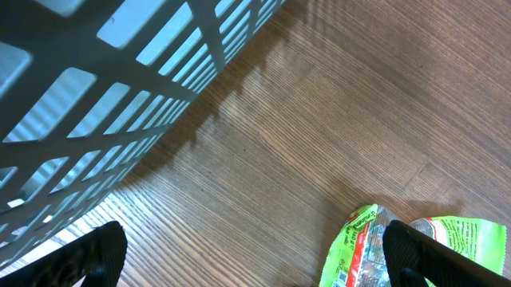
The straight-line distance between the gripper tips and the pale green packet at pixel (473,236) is 29 centimeters.
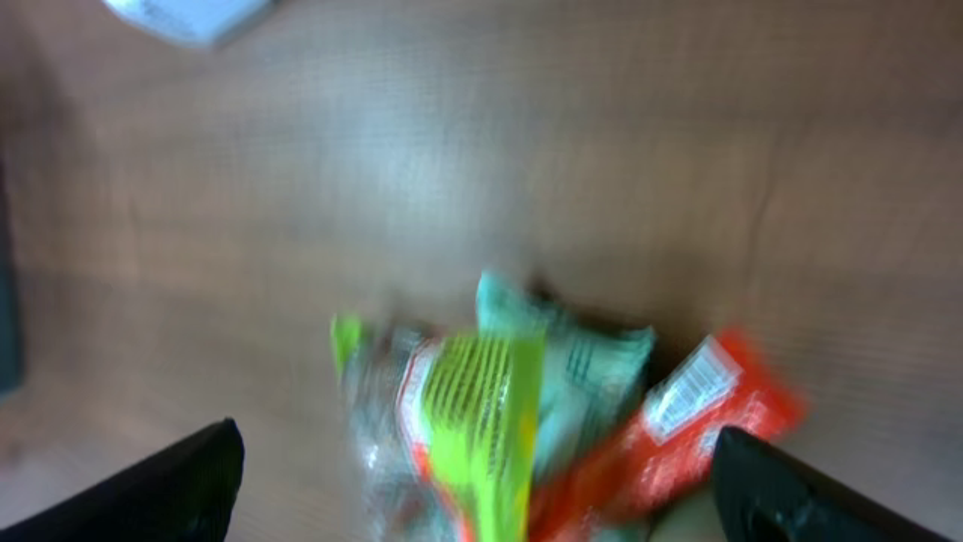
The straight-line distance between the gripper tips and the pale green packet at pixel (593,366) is 10 centimeters.
